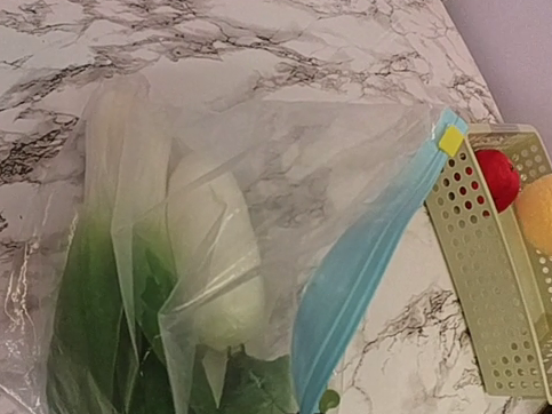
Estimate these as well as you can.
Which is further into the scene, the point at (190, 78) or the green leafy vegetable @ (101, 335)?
point at (190, 78)

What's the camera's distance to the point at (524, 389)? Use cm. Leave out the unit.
29.9

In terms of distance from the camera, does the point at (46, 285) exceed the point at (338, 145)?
No.

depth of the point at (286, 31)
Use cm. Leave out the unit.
38.7

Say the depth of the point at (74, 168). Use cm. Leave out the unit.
24.7

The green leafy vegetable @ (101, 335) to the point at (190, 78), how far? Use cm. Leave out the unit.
21.6

